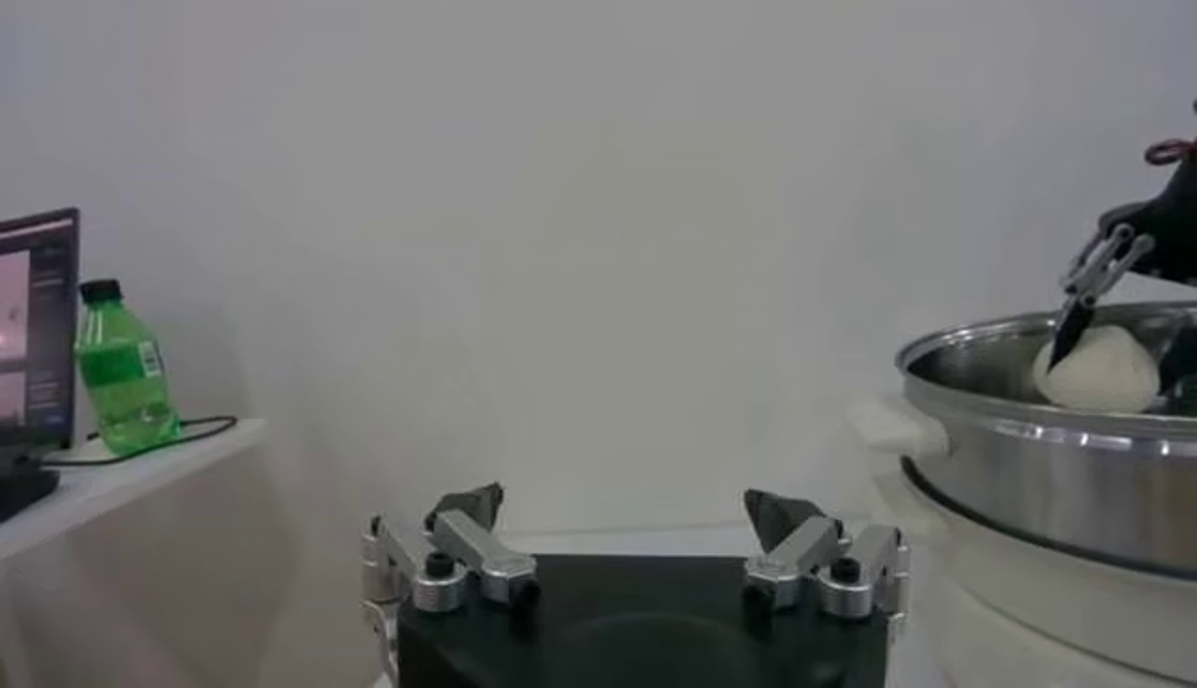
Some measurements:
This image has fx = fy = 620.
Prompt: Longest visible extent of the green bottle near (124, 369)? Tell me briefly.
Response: Maybe 17.4 centimetres.

